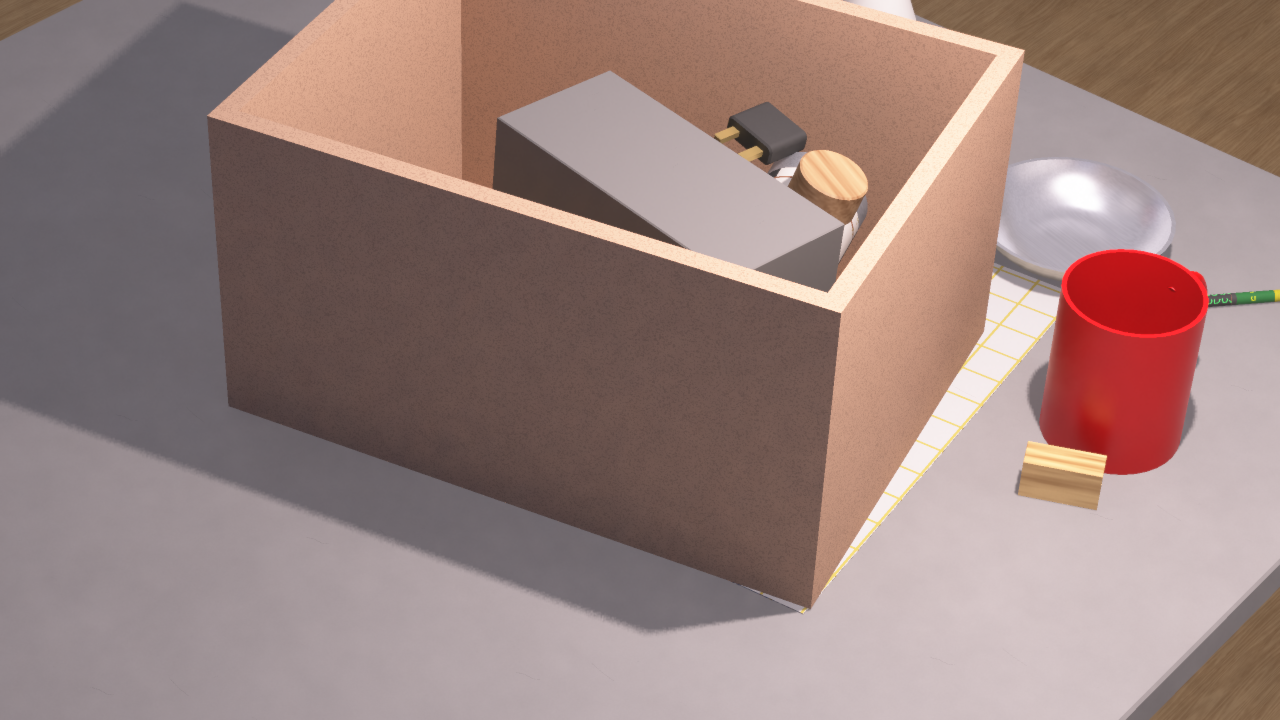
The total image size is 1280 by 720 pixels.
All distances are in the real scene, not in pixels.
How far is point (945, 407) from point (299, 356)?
414mm

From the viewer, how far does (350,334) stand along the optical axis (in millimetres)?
1664

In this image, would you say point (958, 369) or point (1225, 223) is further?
point (1225, 223)

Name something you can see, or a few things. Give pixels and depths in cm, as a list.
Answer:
- box (661, 181): 162.7 cm
- bowl (1078, 214): 194.0 cm

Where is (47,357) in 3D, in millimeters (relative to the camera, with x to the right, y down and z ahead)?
(-382, -2, 1783)

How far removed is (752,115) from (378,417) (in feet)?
0.990

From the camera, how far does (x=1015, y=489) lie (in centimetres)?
171.6

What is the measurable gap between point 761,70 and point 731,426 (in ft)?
1.016

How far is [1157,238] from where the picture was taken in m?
1.896

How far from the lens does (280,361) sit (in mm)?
1705

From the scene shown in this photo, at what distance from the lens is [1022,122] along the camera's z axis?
6.689ft

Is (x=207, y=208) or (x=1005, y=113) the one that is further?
(x=207, y=208)

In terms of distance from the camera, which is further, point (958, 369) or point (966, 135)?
point (958, 369)

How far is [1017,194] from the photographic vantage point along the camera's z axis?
76.31 inches

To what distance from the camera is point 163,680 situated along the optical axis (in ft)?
5.120

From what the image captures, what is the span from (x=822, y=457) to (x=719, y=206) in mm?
166

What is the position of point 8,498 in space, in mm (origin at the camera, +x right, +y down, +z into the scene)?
(-383, 84, 1676)

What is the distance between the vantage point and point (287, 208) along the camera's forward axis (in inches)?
64.04
